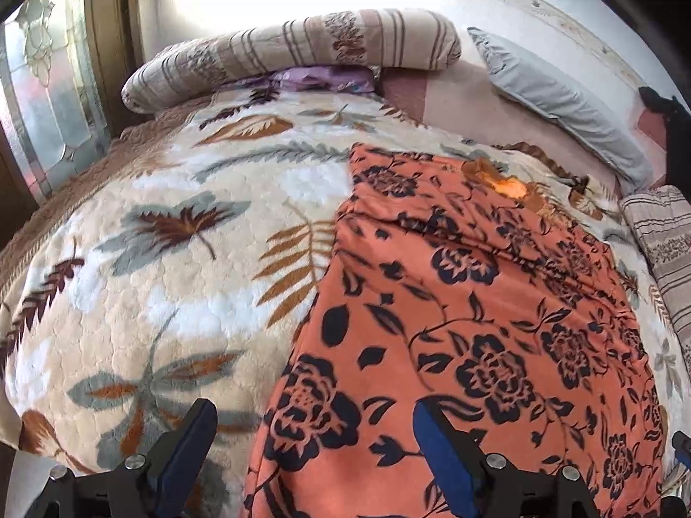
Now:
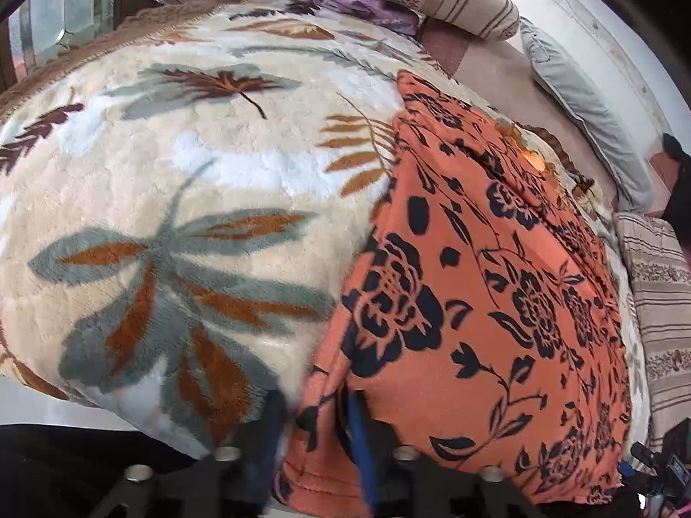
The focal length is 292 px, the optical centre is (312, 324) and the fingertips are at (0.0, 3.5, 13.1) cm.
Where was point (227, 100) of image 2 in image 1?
[186, 245]
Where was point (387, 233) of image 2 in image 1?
[299, 355]
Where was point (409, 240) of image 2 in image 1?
[321, 355]
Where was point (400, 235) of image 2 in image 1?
[311, 353]
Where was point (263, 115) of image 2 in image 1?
[213, 255]
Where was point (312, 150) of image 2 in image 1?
[249, 285]
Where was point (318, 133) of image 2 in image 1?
[257, 262]
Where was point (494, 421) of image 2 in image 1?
[431, 498]
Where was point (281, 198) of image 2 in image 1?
[220, 341]
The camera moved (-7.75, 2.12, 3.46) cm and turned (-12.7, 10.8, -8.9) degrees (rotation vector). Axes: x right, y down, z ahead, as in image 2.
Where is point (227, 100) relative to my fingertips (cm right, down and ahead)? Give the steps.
Same point in image 1: (186, 245)
Lens distortion: large, but it mostly cancels out here
Corrected for the turn = (186, 245) rotated by (12.7, -10.8, 8.9) degrees = (119, 127)
Shift in x = 119 - 227 = -108 px
Pixels from centre = 119 - 312 = -193 px
Depth = (focal length * move right - pixels from centre * move ahead) / shift = (292 * (-7.75) - (-193) * 3.46) / (-108) = (-2263 - (-667.78)) / (-108) = -1595.22 / (-108) = 14.8 cm
Right of the camera: about -5.7 cm
Down from the camera: about -15.2 cm
Offset = (right, down, depth) - fingertips = (-5.7, -15.2, 14.8) - (0.0, 3.5, 13.1) = (-5.7, -18.7, 1.7) cm
Would the fingertips close on that exact spot? no
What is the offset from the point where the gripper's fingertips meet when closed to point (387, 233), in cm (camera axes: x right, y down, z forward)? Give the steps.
Same point in image 1: (299, 355)
Lens distortion: small
Corrected for the turn = (299, 355) rotated by (12.7, -10.8, 8.9) degrees = (243, 283)
Shift in x = 243 - 387 = -144 px
Pixels from centre = 243 - 312 = -69 px
Depth = (focal length * move right - pixels from centre * move ahead) / shift = (292 * (-7.75) - (-69) * 3.46) / (-144) = (-2263 - (-238.74)) / (-144) = -2024.26 / (-144) = 14.1 cm
Right of the camera: about 3.8 cm
Down from the camera: about -4.6 cm
Offset = (right, down, depth) - fingertips = (3.8, -4.6, 14.1) - (0.0, 3.5, 13.1) = (3.8, -8.1, 1.0) cm
Would the fingertips close on that exact spot? no
